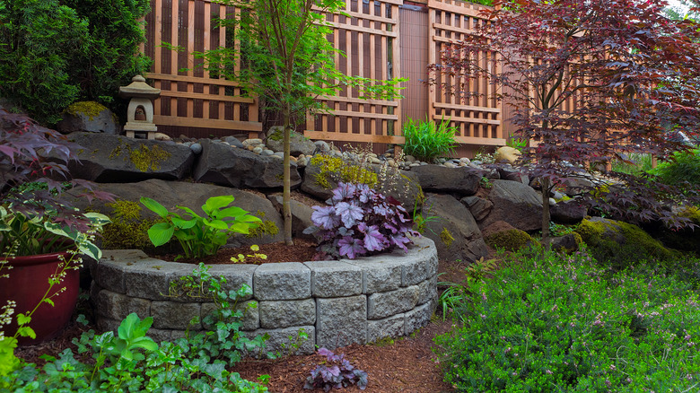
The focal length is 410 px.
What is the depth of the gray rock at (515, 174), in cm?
505.1
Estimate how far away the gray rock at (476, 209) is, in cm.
460.2
